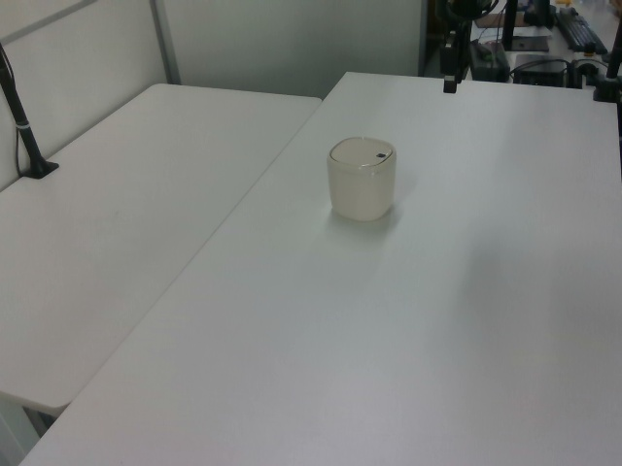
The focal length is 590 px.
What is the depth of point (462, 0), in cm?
91.2
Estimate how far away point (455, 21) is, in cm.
93.4
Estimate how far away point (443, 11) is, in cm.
93.5
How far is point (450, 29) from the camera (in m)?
0.943
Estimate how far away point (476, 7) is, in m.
0.924
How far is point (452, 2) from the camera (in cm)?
91.9
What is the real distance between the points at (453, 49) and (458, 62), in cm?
5.2
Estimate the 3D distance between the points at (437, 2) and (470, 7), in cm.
5.3
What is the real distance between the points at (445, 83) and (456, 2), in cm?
13.7
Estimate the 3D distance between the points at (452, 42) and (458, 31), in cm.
2.1
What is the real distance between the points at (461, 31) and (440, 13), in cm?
4.5
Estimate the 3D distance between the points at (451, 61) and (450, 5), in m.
0.085
